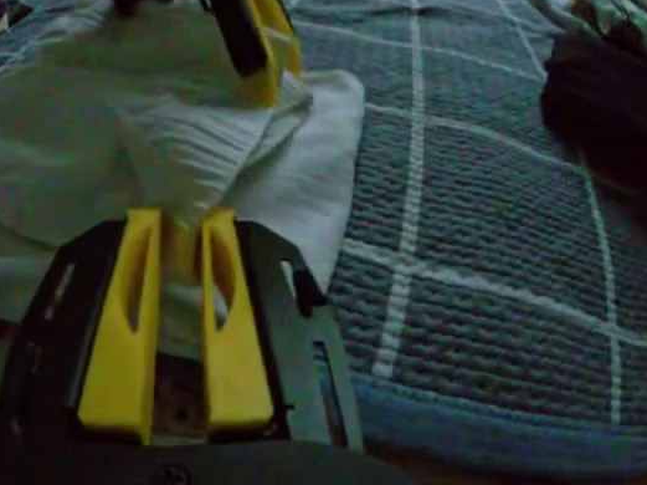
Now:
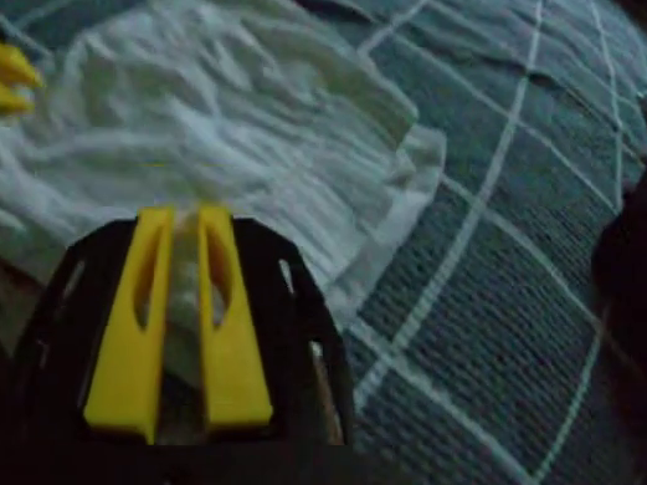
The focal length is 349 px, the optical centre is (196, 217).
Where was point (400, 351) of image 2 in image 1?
[412, 256]
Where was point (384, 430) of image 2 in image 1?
[438, 334]
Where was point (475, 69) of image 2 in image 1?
[366, 23]
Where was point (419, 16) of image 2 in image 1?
[302, 2]
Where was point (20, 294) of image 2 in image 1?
out of view
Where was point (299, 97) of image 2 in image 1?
moved
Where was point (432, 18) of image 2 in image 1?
out of view
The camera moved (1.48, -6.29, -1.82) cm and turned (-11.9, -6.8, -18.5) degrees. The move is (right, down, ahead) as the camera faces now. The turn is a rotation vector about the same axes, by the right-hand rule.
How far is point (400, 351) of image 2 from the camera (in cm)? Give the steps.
In image 1: (412, 256)
Lens distortion: too large to triangulate
Depth ≈ 21.7 cm
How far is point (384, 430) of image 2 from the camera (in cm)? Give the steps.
In image 1: (438, 334)
Lens distortion: too large to triangulate
Depth ≈ 19.0 cm
